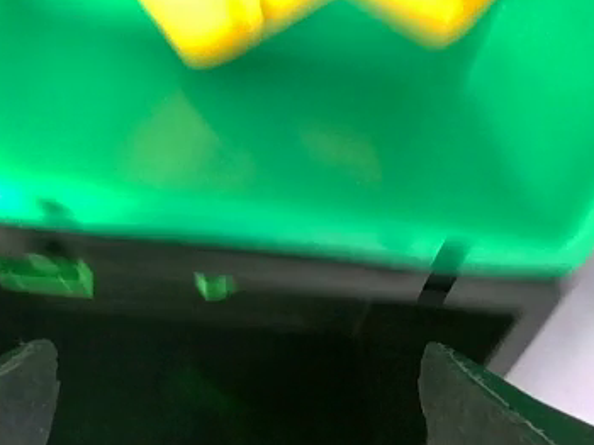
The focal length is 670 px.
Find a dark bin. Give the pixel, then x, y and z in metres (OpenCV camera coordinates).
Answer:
(212, 396), at (-0.032, 0.066, 0.249)

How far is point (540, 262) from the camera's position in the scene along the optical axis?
16.0cm

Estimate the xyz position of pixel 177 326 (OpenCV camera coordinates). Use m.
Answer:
(-0.049, 0.043, 0.270)

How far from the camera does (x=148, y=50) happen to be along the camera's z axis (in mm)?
184

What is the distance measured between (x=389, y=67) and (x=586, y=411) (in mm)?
177

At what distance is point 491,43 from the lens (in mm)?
202

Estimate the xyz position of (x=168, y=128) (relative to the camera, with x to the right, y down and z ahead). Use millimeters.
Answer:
(-30, -22, 159)

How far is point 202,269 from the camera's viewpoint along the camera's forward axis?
150 millimetres

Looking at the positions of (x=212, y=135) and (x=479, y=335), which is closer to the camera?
(x=212, y=135)

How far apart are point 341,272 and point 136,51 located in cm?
8.4

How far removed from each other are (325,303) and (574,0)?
0.146m

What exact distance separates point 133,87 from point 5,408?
86 mm

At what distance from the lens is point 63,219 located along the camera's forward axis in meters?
0.138

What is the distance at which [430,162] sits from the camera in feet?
0.571

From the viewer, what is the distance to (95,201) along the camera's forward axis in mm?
136

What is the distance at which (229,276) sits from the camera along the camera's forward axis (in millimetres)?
152

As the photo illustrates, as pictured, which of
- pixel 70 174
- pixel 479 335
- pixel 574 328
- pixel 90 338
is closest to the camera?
pixel 70 174

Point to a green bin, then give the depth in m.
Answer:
(263, 158), 0.158 m

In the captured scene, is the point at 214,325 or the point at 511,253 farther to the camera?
the point at 214,325
